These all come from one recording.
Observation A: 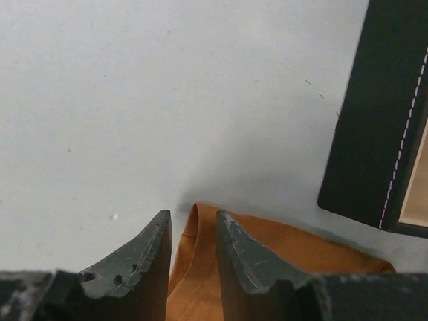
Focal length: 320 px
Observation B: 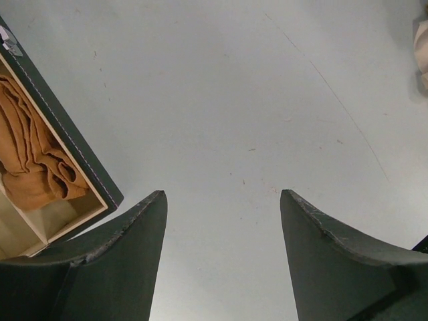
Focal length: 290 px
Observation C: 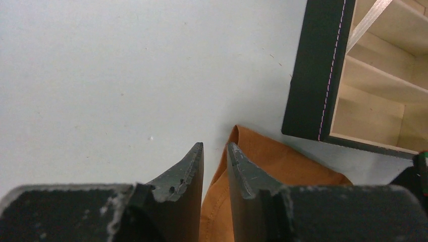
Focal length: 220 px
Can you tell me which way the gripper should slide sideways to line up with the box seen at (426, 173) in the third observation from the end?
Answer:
Right
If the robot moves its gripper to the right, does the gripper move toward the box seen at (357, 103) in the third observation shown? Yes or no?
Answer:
Yes
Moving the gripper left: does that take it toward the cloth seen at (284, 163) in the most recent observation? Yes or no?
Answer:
No
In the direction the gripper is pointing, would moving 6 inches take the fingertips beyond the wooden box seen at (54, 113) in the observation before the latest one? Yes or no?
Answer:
Yes
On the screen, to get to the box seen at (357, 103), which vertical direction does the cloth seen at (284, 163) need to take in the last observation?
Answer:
Up
